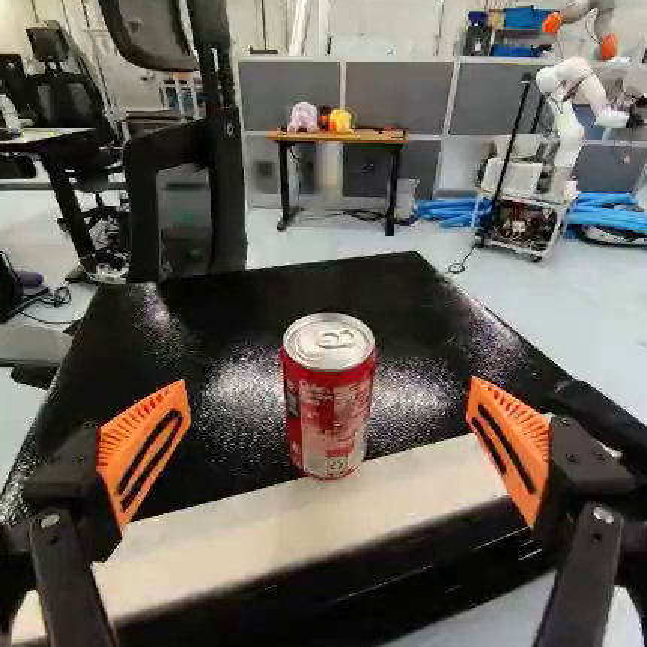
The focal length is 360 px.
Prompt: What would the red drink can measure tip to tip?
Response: I make the red drink can about 0.113 m.

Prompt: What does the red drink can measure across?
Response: 0.052 m, roughly.

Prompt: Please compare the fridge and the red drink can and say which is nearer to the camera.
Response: Going with the red drink can.

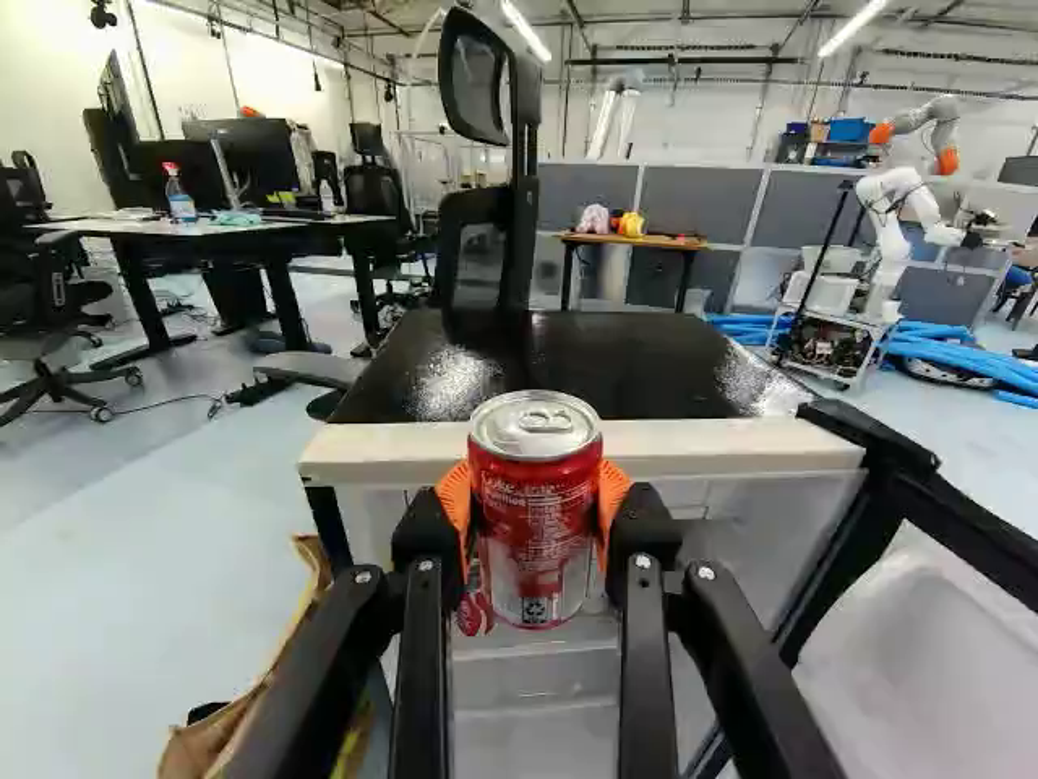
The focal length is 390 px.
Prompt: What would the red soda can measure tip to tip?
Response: I make the red soda can about 0.111 m.

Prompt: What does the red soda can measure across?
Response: 0.044 m, roughly.

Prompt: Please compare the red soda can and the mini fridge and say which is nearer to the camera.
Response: Going with the red soda can.

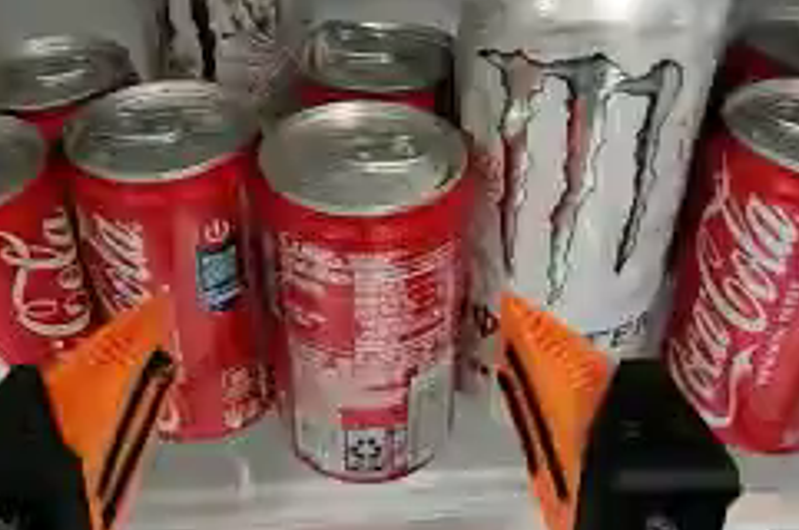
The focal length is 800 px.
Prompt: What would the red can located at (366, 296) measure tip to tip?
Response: I make the red can located at (366, 296) about 0.105 m.

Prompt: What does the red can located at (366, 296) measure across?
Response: 0.049 m, roughly.

